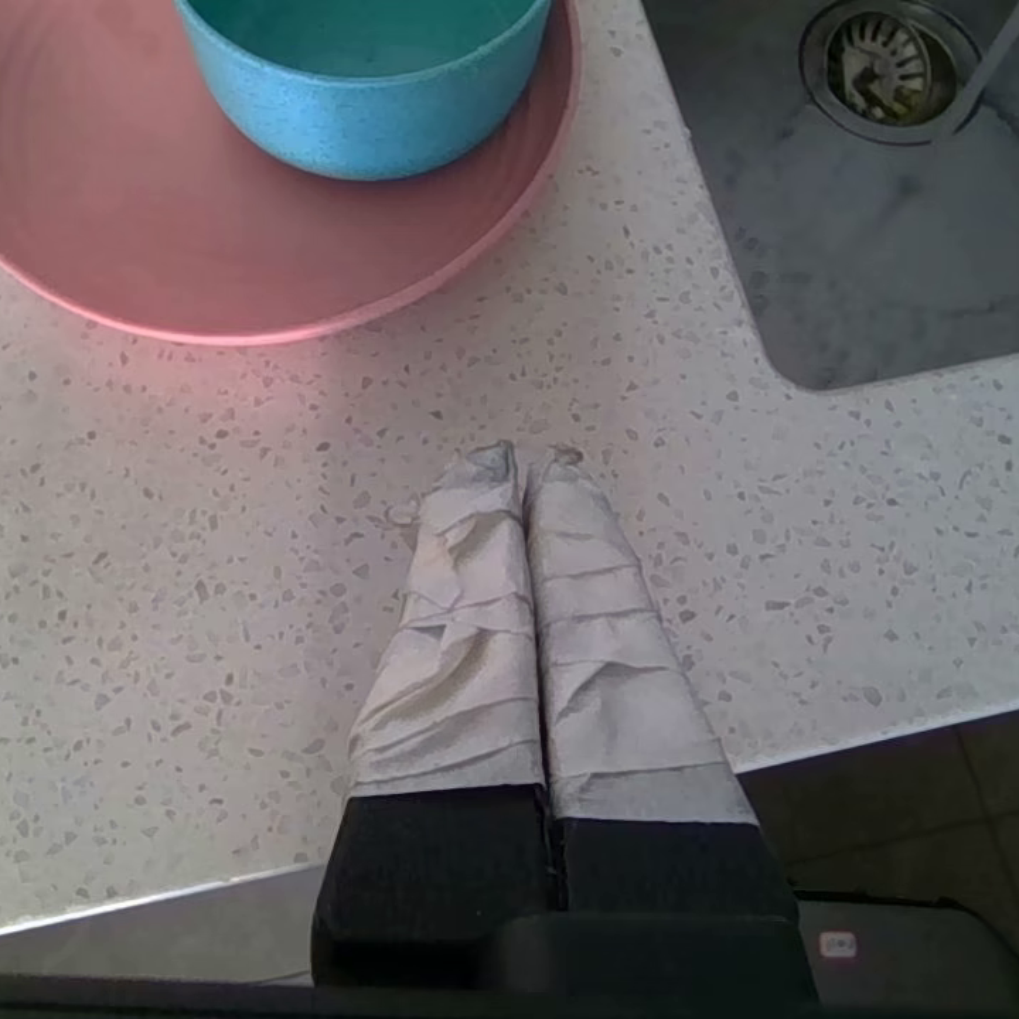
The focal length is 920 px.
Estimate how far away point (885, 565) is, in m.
0.273
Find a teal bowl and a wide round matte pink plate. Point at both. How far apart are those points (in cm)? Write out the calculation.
Teal bowl: at (367, 87), depth ≈ 25.4 cm
Wide round matte pink plate: at (203, 245), depth ≈ 28.9 cm
Gap across the image ≈ 6.3 cm
Depth gap = 28.9 − 25.4 = 3.5 cm
Total distance = √(gap across the image² + depth gap²) = √(6.3² + 3.5²) = 7.2 cm
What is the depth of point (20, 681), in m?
0.259
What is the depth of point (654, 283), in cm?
29.9
